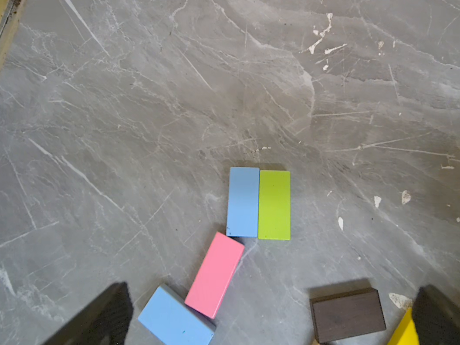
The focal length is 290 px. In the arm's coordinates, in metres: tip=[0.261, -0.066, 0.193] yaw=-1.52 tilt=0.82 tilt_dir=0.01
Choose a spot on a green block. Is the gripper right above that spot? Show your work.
Green block: pixel (274, 205)
Spot straight below the gripper: (257, 267)
Offset right in the image ≈ 0.016 m
Offset up in the image ≈ 0.051 m
Image right, in the arm's axes = (cos(yaw), sin(yaw)) = (cos(-1.52), sin(-1.52)) = (0.051, -0.999)
Image up, in the arm's axes = (-sin(yaw), cos(yaw)) = (0.999, 0.051)
Move = offset right · image right + offset up · image up = 0.016 · (0.051, -0.999) + 0.051 · (0.999, 0.051) = (0.052, -0.013) m
Goal = tip + move = (0.261, -0.066) + (0.052, -0.013) = (0.313, -0.079) m
Distance to move = √(0.052² + (-0.013)²) = 0.054 m
Lined up (within 0.02 m)? 0.054 ≥ 0.02, so no
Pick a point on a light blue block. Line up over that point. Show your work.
Light blue block: pixel (176, 326)
Spot straight below the gripper: (257, 267)
Offset right in the image ≈ -0.067 m
Offset up in the image ≈ -0.041 m
Image right, in the arm's axes = (cos(yaw), sin(yaw)) = (cos(-1.52), sin(-1.52)) = (0.051, -0.999)
Image up, in the arm's axes = (-sin(yaw), cos(yaw)) = (0.999, 0.051)
Move = offset right · image right + offset up · image up = -0.067 · (0.051, -0.999) + (-0.041) · (0.999, 0.051) = (-0.044, 0.065) m
Goal = tip + move = (0.261, -0.066) + (-0.044, 0.065) = (0.217, -0.001) m
Distance to move = √((-0.044)² + 0.065²) = 0.078 m
Lined up already (within 0.02 m)? 0.078 ≥ 0.02, so no
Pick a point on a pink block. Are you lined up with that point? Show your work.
Pink block: pixel (214, 275)
Spot straight below the gripper: (257, 267)
Offset right in the image ≈ -0.038 m
Offset up in the image ≈ -0.005 m
Image right, in the arm's axes = (cos(yaw), sin(yaw)) = (cos(-1.52), sin(-1.52)) = (0.051, -0.999)
Image up, in the arm's axes = (-sin(yaw), cos(yaw)) = (0.999, 0.051)
Move = offset right · image right + offset up · image up = -0.038 · (0.051, -0.999) + (-0.005) · (0.999, 0.051) = (-0.007, 0.038) m
Goal = tip + move = (0.261, -0.066) + (-0.007, 0.038) = (0.254, -0.028) m
Distance to move = √((-0.007)² + 0.038²) = 0.039 m
Lined up (within 0.02 m)? 0.039 ≥ 0.02, so no
